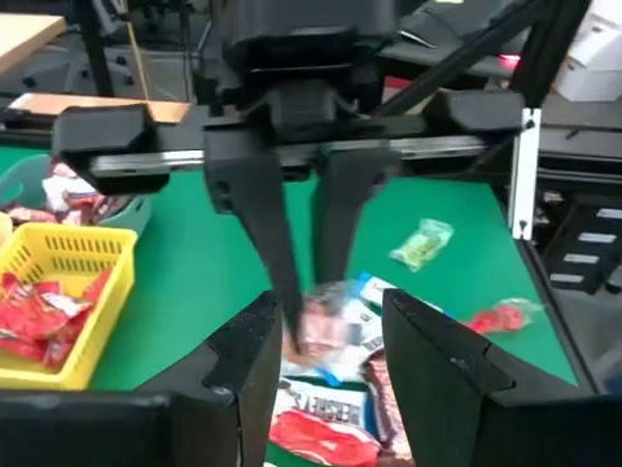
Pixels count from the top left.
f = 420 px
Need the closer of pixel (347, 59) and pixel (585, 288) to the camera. pixel (347, 59)
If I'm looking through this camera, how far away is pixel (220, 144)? 15.6 centimetres
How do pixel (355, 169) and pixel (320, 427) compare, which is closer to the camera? pixel (355, 169)
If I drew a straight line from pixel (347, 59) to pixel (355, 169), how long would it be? 3.9 centimetres
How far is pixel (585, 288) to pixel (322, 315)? 67.1 centimetres
